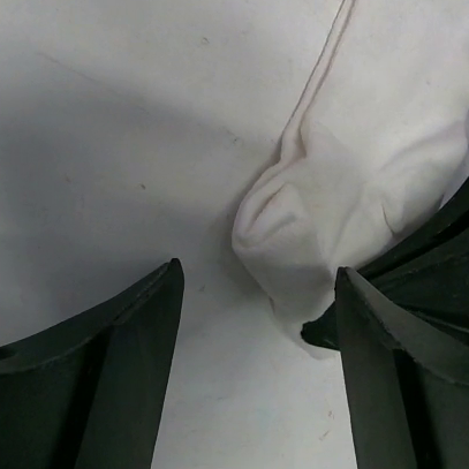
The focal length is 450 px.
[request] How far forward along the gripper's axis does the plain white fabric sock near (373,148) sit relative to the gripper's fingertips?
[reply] ~6.4 centimeters
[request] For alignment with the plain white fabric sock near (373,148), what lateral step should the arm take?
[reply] Right by 4.6 centimeters
